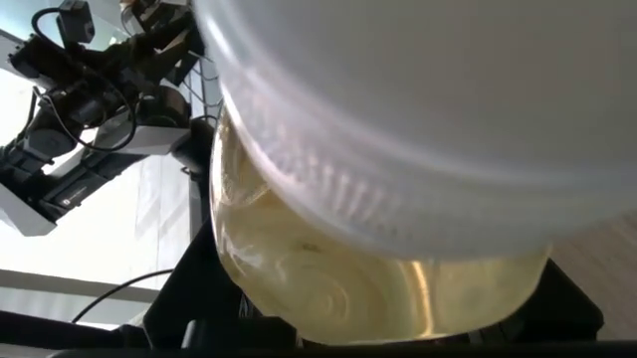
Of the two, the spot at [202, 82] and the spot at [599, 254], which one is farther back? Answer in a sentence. Comparing the spot at [202, 82] with the spot at [599, 254], the object at greater depth is the spot at [202, 82].
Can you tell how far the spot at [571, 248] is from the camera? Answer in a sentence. The spot at [571, 248] is at a depth of 337 mm.
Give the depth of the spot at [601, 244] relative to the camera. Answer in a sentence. From where the picture was taken, the spot at [601, 244] is about 323 mm away.
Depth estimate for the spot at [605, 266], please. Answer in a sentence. The camera sees the spot at [605, 266] at a depth of 315 mm.
